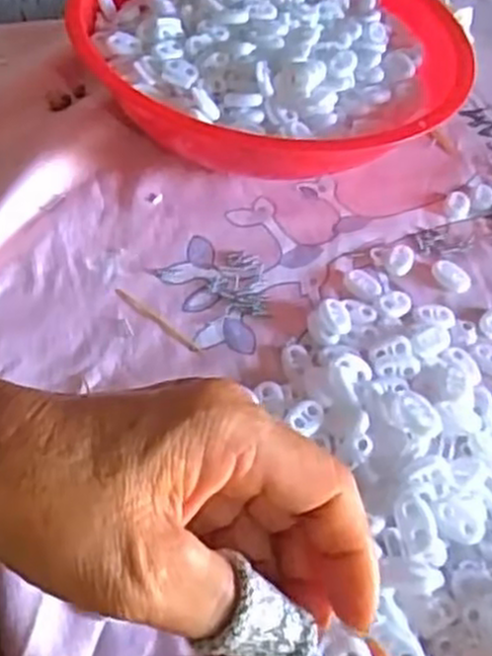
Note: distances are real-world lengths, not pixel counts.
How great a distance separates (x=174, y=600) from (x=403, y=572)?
0.441 ft

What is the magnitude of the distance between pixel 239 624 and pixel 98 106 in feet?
1.18

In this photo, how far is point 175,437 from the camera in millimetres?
230

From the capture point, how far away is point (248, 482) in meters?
0.24

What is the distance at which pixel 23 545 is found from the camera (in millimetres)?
222

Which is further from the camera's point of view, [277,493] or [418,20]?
[418,20]

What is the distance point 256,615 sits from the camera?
9.41 inches

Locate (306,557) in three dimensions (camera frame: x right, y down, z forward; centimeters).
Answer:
(1.8, 7.3, 26.6)

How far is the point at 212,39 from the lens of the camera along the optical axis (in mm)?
450

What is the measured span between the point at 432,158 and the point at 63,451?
0.38 meters

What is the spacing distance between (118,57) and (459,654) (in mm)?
344

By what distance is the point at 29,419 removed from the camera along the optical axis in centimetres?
22.9

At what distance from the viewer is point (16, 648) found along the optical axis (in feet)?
0.97

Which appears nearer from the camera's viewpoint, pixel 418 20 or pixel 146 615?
pixel 146 615

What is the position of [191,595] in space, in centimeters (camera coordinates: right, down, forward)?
(-1.6, 7.3, 22.6)

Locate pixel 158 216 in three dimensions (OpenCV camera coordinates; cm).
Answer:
(-5.2, -6.6, 44.5)

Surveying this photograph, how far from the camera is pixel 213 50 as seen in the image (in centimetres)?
44.5

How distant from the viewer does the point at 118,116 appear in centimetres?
48.7

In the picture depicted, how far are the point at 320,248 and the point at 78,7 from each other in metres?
0.21

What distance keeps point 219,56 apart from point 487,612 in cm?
31.3
